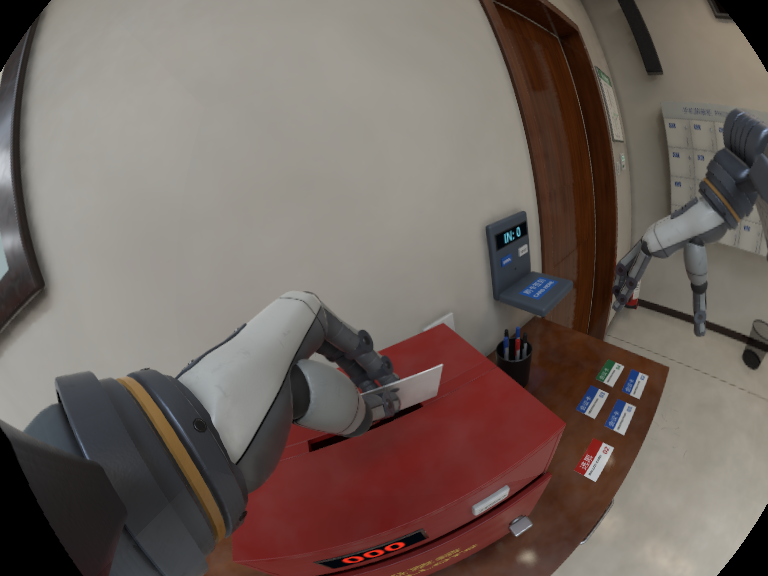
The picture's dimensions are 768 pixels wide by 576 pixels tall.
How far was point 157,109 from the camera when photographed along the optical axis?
22.6 cm

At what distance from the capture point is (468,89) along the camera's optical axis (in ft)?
1.542

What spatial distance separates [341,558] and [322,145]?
50.7cm

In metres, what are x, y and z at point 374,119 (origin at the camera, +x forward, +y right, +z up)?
(0.397, -0.017, 0.293)

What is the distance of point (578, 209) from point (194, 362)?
1580 mm

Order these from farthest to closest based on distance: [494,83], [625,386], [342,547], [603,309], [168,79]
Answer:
[603,309] > [494,83] > [625,386] > [168,79] > [342,547]

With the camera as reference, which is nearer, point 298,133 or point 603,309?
point 298,133

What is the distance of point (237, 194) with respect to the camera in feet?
1.084

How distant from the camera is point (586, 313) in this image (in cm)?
148.9

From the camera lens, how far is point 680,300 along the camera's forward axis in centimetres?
121.1

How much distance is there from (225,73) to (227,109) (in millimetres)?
69

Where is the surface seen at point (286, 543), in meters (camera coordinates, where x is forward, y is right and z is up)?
(0.126, -0.075, -0.196)

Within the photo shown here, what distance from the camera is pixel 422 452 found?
19.0 cm

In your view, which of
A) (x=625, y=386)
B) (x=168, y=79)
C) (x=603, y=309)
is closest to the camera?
(x=168, y=79)

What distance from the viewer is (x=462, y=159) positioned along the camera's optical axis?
1.655 feet

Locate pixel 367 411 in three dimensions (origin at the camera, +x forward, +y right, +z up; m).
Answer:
(0.123, -0.008, -0.062)

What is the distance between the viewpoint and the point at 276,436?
0.069 m

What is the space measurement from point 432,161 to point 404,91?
0.152 metres

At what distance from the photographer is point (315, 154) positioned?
0.370 m

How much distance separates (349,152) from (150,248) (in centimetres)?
34.9

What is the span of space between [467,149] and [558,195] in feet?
2.548

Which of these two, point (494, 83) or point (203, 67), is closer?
point (203, 67)

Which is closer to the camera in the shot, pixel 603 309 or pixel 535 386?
pixel 535 386
